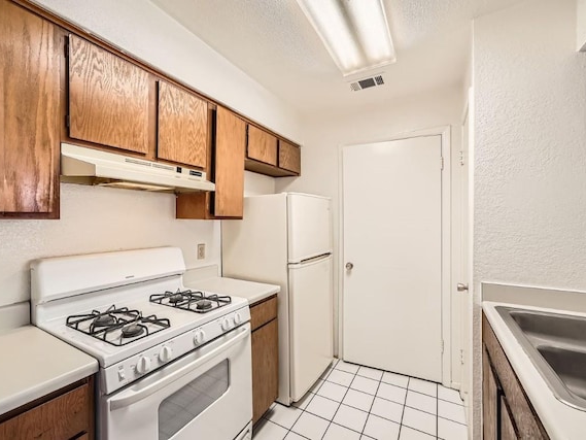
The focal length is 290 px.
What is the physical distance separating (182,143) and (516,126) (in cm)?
170

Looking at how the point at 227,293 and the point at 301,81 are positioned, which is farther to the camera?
the point at 301,81

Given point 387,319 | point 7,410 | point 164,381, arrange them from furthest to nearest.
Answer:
1. point 387,319
2. point 164,381
3. point 7,410

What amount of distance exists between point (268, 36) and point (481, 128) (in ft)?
4.08

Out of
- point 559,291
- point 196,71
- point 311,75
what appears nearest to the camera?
point 559,291

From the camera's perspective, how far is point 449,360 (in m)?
2.32

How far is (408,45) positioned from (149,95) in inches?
59.2

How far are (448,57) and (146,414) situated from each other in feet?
8.10

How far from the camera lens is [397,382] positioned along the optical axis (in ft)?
7.75

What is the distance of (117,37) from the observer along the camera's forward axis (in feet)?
4.16

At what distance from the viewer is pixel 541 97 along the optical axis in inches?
54.8

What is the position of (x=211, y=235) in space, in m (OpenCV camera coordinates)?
(-0.63, 0.12, 2.18)

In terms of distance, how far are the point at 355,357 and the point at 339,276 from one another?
728 millimetres

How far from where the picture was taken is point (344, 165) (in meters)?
2.69

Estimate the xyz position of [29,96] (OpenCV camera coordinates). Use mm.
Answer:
(-948, -443, 1001)

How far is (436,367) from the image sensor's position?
236 centimetres

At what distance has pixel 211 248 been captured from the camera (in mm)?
2180

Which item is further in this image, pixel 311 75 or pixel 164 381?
pixel 311 75

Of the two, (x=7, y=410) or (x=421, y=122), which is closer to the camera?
(x=7, y=410)

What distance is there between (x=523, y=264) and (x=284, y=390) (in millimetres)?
1622

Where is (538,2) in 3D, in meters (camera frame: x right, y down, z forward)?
(1.15, -1.02, 1.40)

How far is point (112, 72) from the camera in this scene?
49.7 inches

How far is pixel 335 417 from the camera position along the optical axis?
1.92m
